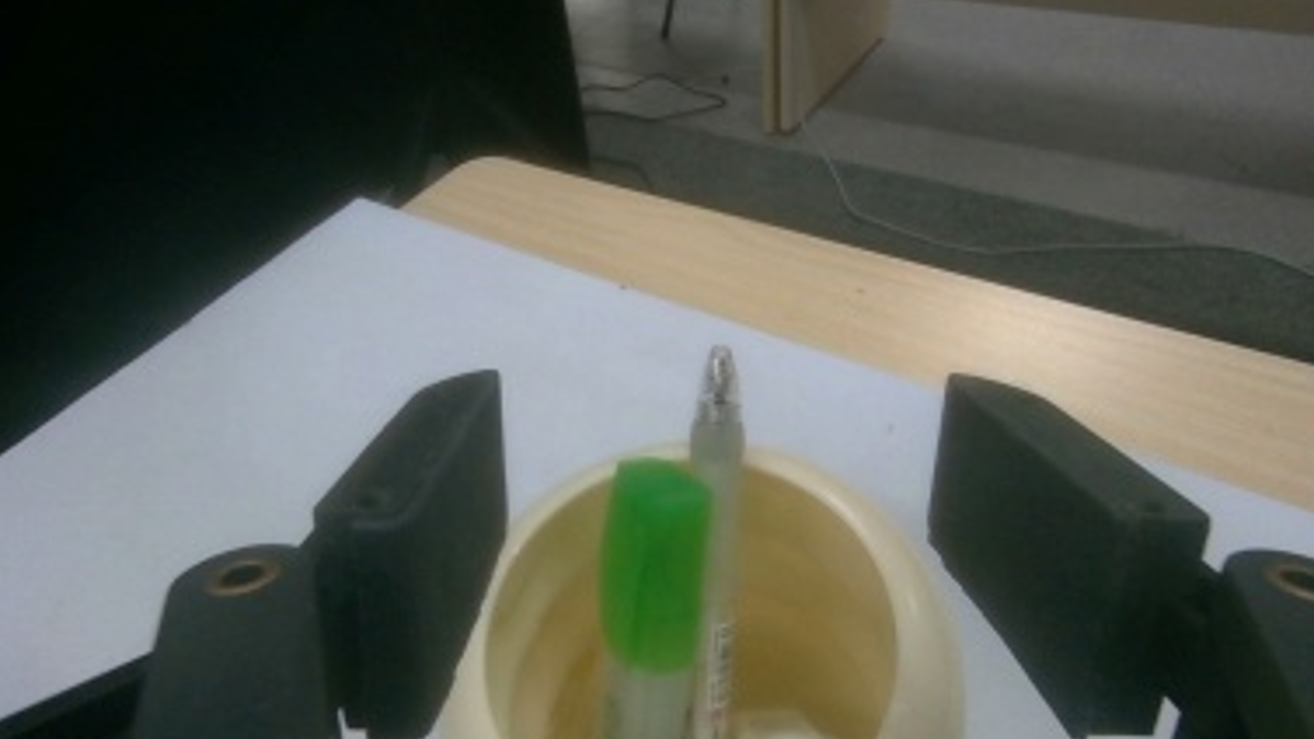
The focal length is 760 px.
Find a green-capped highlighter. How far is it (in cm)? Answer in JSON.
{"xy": [653, 542], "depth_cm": 14.6}
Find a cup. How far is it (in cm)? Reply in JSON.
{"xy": [806, 608], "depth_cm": 17.9}
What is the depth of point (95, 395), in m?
0.364
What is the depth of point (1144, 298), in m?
1.260
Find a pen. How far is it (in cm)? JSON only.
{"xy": [716, 447], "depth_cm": 15.9}
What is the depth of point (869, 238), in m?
1.436
